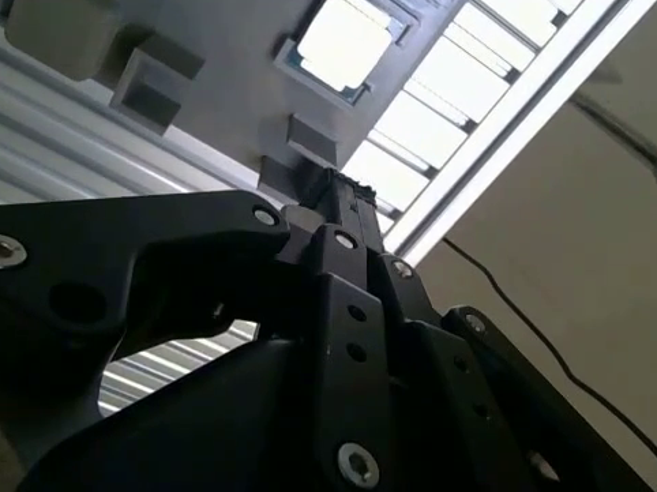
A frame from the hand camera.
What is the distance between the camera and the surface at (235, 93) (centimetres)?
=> About 32.1 cm from the camera.
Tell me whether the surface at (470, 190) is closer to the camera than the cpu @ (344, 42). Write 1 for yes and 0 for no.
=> 0
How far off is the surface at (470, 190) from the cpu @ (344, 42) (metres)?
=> ~0.139 m
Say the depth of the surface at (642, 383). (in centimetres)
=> Close to 174.1 cm.
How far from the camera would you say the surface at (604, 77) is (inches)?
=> About 45.4 in from the camera.
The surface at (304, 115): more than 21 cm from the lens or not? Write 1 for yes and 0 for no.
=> 1
